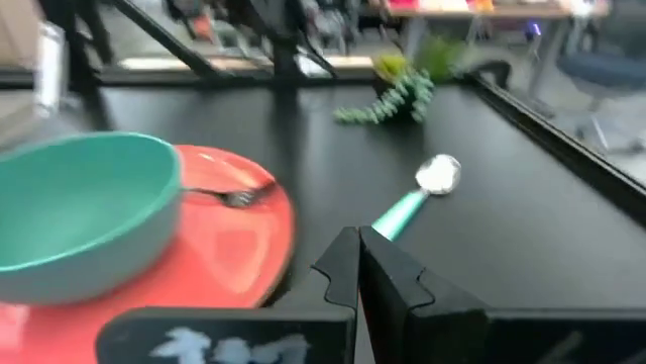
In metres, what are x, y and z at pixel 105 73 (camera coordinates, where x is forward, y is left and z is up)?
(0.606, 0.418, 0.210)

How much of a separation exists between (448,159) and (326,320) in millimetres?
374

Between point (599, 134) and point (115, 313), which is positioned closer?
point (115, 313)

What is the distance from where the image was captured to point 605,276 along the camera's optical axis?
26.4 centimetres

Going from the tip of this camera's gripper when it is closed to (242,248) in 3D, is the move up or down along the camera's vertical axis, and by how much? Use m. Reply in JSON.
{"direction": "down", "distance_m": 0.035}

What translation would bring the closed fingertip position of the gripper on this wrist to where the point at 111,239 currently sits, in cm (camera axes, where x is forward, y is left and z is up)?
(7.7, 13.5, -1.4)

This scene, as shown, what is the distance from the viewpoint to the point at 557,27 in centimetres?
240.4

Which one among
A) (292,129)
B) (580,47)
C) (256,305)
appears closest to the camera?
(256,305)

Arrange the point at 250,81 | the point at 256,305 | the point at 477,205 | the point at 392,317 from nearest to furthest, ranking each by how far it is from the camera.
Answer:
the point at 392,317, the point at 256,305, the point at 477,205, the point at 250,81

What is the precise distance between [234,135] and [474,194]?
319 mm

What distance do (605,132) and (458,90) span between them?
2.343 meters

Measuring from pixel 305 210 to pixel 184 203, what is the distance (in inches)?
4.77

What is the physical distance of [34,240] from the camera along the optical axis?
247 millimetres

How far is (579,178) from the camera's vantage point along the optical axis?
0.380 metres

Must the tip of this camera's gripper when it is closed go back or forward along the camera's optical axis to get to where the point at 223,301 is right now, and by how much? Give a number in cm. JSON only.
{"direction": "forward", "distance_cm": 11.2}

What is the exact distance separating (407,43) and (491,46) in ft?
5.276

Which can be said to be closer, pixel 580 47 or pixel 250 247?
pixel 250 247

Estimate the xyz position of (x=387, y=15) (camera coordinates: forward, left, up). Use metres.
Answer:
(1.986, -0.385, 1.041)

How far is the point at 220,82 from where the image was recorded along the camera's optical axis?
0.607m

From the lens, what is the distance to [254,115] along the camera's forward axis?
0.511 metres

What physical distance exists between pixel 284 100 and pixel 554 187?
417 millimetres

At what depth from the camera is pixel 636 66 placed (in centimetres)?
184.9

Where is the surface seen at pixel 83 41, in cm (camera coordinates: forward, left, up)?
(54.7, 41.6, 24.4)

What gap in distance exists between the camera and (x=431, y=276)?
6.8 centimetres

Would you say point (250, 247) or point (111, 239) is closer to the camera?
point (111, 239)

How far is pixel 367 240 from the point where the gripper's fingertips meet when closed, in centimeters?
1.9

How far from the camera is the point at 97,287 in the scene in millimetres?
203
